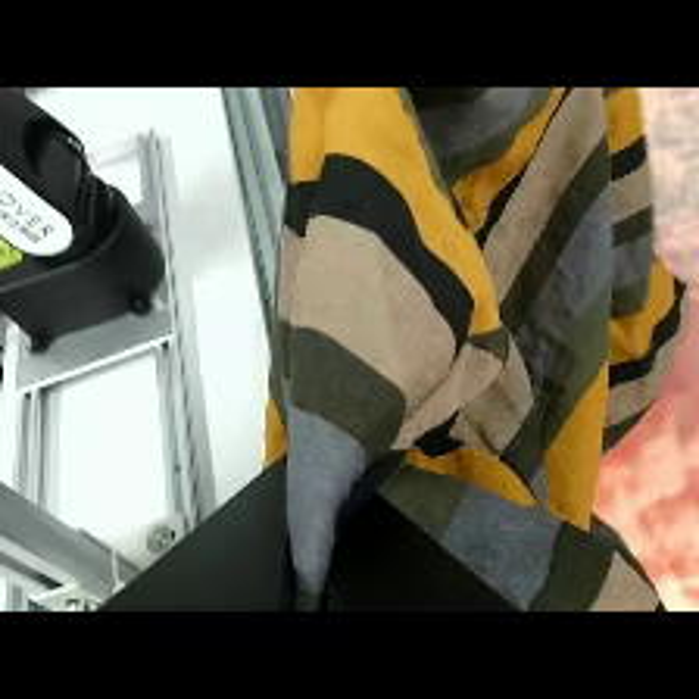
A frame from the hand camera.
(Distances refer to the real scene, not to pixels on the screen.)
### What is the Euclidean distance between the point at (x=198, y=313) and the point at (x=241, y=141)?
approx. 226 mm

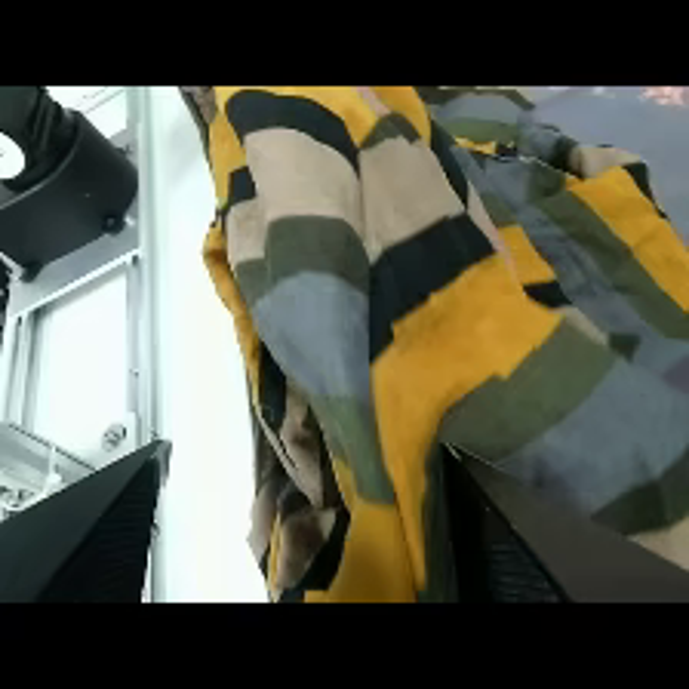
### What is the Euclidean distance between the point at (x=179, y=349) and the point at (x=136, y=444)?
approx. 85 mm

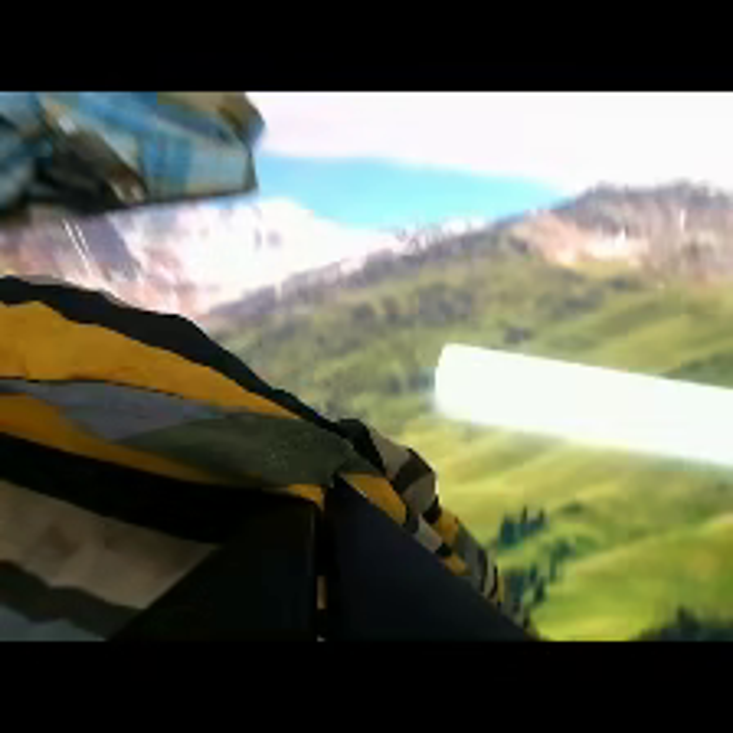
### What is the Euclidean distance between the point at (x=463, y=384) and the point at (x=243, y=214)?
approx. 250 mm

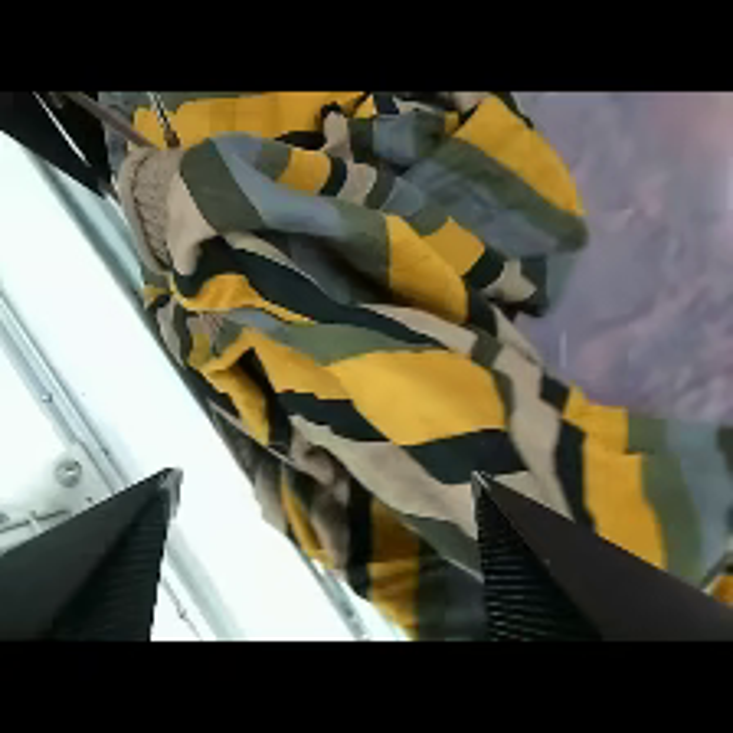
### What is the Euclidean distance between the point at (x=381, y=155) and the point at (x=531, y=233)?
approx. 99 mm

